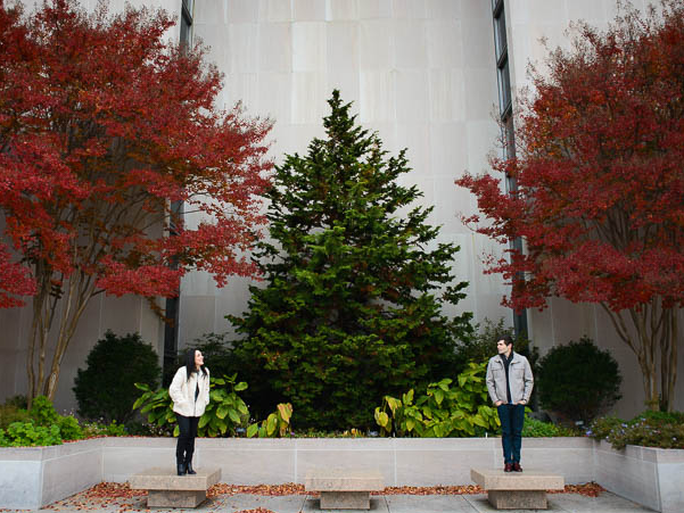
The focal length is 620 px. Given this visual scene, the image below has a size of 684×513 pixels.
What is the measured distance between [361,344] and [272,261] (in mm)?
3078

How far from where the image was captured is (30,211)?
8.24 metres

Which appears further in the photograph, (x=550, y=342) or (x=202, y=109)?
(x=202, y=109)

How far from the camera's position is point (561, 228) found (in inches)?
347

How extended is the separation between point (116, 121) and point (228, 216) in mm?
3498

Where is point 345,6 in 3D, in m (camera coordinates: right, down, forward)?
(0.08, -5.70, 14.08)

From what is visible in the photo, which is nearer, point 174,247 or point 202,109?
point 174,247

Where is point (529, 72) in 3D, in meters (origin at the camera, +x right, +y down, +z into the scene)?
(3.48, -3.42, 11.48)

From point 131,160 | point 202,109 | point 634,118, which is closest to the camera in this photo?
point 634,118

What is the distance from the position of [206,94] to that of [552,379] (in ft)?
23.4

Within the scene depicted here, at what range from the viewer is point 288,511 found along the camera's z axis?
6.73m

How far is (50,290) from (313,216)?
4523 millimetres

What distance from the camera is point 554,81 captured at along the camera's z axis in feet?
34.2

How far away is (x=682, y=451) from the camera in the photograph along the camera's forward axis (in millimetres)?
6873

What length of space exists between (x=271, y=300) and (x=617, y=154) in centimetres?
565

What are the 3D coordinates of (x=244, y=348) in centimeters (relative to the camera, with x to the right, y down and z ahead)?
(-152, 143, 955)

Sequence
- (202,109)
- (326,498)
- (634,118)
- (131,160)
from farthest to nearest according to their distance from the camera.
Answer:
(202,109), (131,160), (634,118), (326,498)

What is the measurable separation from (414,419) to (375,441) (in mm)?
753

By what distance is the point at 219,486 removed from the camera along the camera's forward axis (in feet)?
26.7

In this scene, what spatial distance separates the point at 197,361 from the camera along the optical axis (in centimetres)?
702

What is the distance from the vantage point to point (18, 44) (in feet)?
29.0

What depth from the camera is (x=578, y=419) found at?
10004 mm

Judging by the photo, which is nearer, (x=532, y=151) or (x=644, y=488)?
(x=644, y=488)
